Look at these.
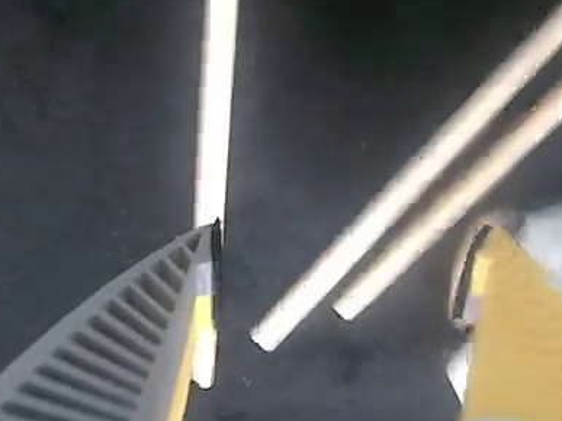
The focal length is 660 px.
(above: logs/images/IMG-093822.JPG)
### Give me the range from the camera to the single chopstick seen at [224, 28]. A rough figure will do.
That's 14 centimeters.

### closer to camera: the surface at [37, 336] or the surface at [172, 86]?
the surface at [172, 86]

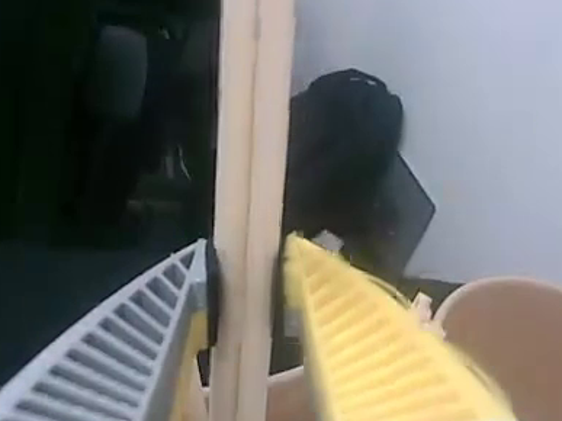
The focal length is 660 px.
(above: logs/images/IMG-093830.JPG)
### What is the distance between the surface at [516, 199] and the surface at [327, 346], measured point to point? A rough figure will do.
It's about 89 centimeters.

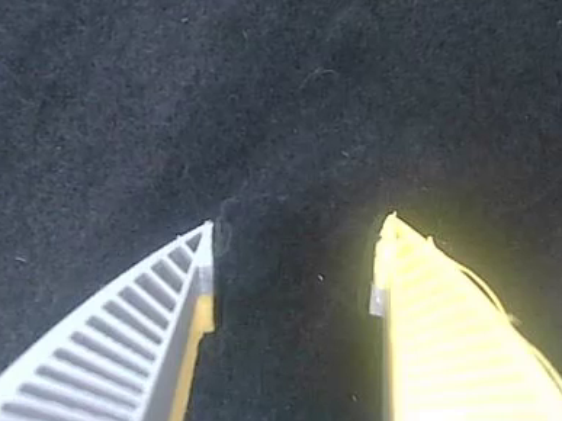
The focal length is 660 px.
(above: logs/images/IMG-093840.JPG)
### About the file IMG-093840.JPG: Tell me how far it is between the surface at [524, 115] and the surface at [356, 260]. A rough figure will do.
6 centimeters or so.

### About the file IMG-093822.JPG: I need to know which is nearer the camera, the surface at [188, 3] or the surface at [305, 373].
The surface at [188, 3] is nearer.

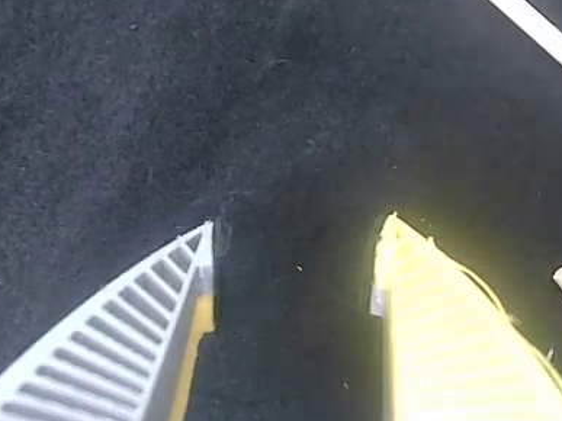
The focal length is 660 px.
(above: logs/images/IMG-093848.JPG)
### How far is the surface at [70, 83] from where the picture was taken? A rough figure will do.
Roughly 16 centimeters from the viewpoint.

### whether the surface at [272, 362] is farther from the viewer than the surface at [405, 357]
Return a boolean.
True

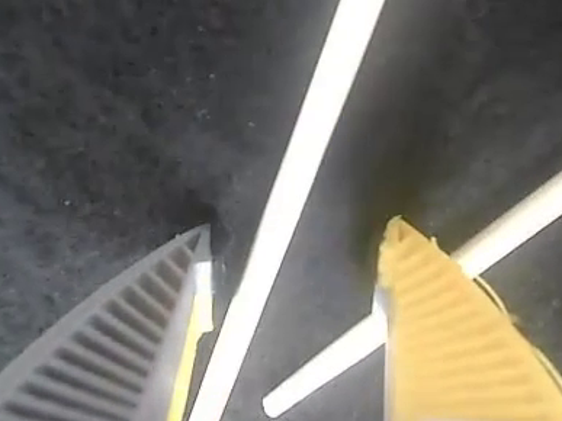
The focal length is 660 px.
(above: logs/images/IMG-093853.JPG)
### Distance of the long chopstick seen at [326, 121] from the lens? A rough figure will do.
11 centimeters or so.

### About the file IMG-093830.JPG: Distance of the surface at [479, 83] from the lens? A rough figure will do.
Around 98 centimeters.

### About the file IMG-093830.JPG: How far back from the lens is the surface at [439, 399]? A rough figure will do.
Estimated at 9 centimeters.

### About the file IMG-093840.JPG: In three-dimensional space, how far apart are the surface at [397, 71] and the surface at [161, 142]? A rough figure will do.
Looks like 6 centimeters.

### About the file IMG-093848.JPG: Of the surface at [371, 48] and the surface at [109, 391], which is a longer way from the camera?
It's the surface at [371, 48].

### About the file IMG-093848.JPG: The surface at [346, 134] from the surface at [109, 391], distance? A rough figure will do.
Roughly 9 centimeters in a straight line.

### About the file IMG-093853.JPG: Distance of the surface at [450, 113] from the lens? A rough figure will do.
Around 11 centimeters.

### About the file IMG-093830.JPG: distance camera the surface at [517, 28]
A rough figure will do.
Close to 91 centimeters.

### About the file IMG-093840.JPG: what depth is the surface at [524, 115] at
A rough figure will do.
Close to 17 centimeters.

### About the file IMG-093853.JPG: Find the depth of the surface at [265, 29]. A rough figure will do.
Somewhere near 10 centimeters.

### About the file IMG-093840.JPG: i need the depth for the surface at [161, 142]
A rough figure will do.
Close to 16 centimeters.

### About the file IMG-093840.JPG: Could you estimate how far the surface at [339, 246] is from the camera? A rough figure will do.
Maybe 16 centimeters.

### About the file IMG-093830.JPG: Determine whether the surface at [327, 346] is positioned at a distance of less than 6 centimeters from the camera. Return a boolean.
False

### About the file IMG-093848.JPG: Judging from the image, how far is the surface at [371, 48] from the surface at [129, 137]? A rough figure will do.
Close to 6 centimeters.

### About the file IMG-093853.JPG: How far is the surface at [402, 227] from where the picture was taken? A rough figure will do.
It's about 12 centimeters away.

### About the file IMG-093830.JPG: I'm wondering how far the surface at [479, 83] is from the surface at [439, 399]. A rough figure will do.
Looks like 96 centimeters.

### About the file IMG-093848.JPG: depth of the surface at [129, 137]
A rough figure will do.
It's roughly 16 centimeters from the lens.

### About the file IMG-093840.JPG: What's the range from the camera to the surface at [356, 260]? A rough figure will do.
That's 16 centimeters.

